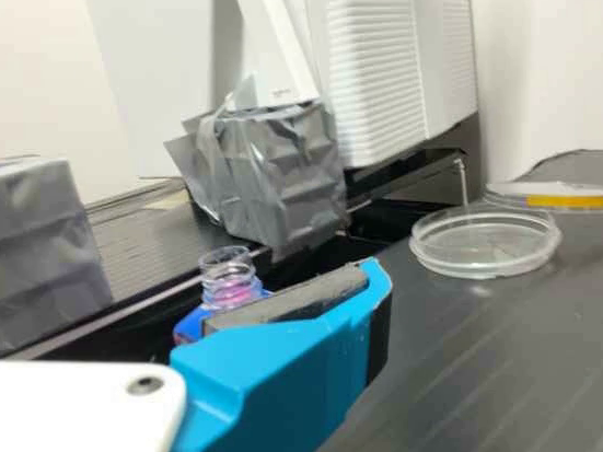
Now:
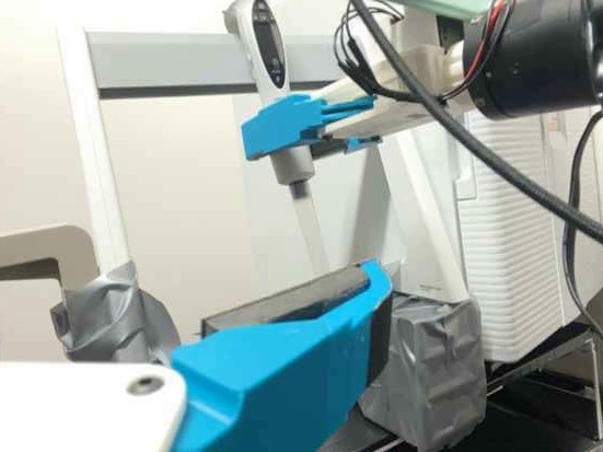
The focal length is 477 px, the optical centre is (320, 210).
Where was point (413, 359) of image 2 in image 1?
[260, 158]
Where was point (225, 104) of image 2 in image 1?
out of view
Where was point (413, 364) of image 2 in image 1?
[261, 164]
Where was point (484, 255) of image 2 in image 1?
[337, 58]
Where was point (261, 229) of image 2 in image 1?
[119, 73]
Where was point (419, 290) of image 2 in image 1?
[272, 98]
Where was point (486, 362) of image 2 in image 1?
[346, 171]
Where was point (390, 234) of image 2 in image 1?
[246, 50]
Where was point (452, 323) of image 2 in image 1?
[303, 123]
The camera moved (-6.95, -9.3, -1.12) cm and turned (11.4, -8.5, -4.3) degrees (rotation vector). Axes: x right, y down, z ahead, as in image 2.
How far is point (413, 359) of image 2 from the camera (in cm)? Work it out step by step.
Match in image 1: (260, 158)
Lens distortion: small
With the camera's turn undone = (260, 158) rotated by (-11.4, 8.5, 4.3) degrees = (332, 252)
Disparity in y = 252 − 359 = -107 px
Pixels from centre = 252 − 210 = 42 px
Depth = (focal length × move down − pixels from centre × move ahead) ÷ disparity = (477 × (-9.3) − 42 × (-1.12)) ÷ (-107) = (-4436.1 − (-47.04)) ÷ (-107) = -4389.06 ÷ (-107) = 41.0 cm
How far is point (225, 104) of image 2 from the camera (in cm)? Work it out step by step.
Match in image 1: out of view, so can't triangulate
Depth ≈ 72.6 cm
